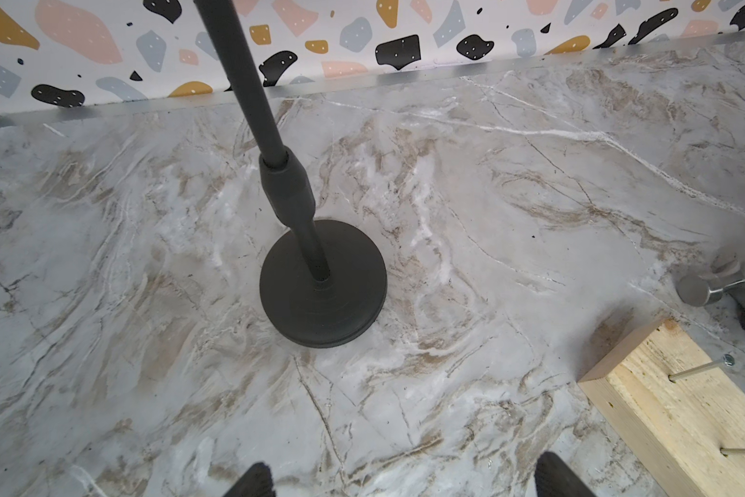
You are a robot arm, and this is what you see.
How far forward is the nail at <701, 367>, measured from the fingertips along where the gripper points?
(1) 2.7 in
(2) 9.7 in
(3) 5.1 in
3
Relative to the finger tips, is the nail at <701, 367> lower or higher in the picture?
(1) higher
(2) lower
1
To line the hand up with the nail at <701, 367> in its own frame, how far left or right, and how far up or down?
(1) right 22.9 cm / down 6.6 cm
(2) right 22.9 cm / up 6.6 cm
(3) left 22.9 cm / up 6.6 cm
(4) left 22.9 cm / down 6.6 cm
1
